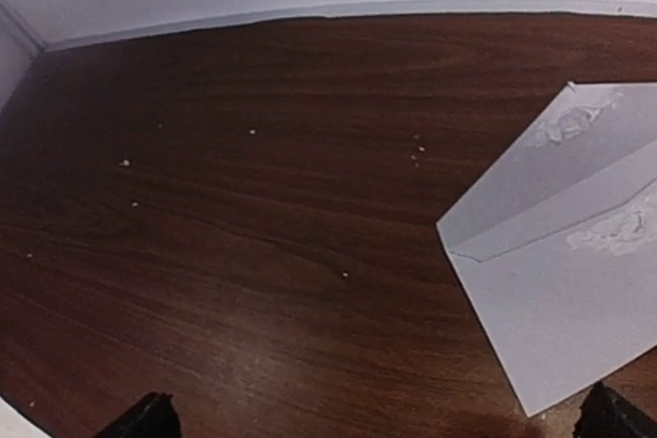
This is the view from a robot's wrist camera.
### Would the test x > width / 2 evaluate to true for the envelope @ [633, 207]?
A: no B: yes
B: yes

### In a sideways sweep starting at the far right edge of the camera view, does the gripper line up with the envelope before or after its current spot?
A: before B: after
A: before

